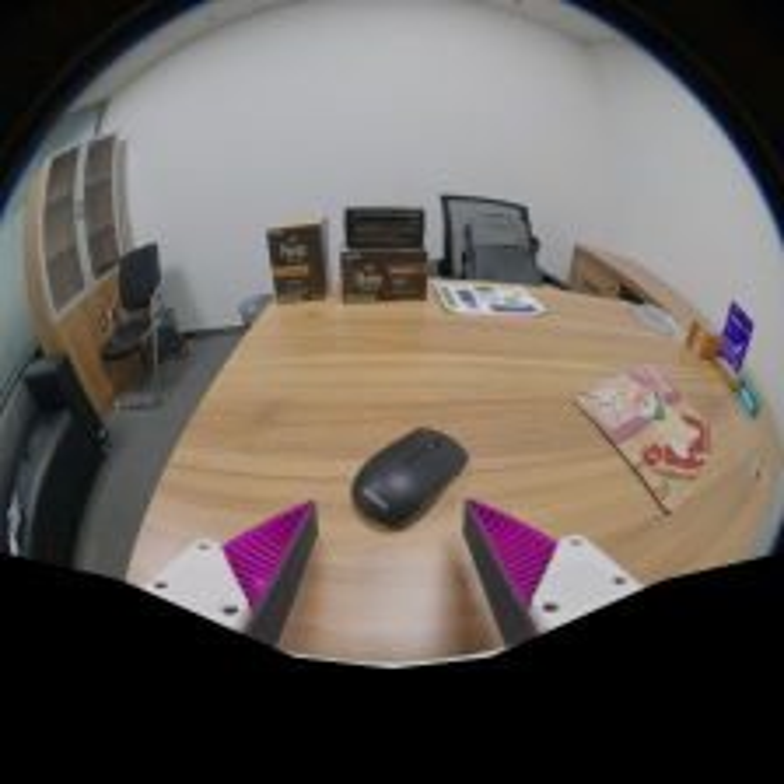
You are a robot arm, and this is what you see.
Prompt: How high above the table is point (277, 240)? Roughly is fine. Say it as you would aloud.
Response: one hundred twenty-four millimetres

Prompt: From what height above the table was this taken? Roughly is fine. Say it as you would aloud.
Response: two hundred twenty-five millimetres

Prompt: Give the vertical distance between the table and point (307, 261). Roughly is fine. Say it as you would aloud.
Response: seventy-seven millimetres

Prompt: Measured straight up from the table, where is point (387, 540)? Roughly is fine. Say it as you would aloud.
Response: zero millimetres

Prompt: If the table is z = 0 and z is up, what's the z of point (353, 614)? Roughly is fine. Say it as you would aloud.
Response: zero millimetres

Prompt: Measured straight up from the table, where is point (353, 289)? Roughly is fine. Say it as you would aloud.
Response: twenty-eight millimetres

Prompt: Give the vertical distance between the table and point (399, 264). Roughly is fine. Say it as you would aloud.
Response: sixty-nine millimetres

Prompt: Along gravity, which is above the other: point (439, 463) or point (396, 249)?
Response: point (396, 249)

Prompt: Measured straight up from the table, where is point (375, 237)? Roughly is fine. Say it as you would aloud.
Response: one hundred fifteen millimetres

